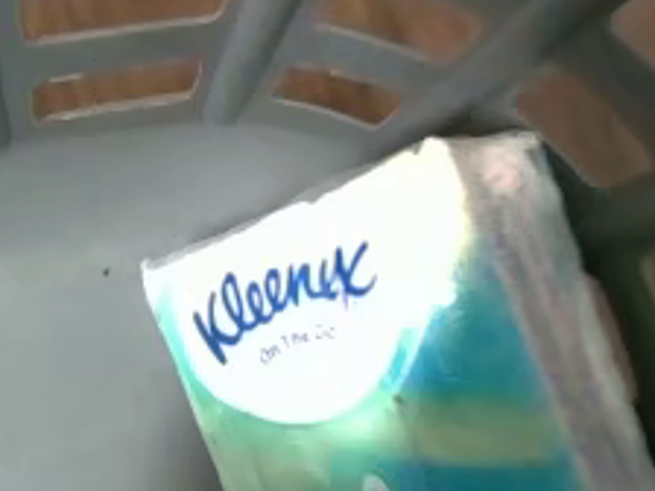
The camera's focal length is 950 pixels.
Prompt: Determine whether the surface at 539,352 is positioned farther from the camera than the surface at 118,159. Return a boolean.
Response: false

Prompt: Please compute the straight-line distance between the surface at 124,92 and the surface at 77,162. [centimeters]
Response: ~1.4 centimetres

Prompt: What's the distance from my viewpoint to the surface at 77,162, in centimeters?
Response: ~13.2 centimetres

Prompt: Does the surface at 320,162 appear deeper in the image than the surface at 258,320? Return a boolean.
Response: true

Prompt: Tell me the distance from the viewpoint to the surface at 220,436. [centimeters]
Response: ~12.4 centimetres

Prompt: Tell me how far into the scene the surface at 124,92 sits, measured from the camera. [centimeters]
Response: ~12.3 centimetres

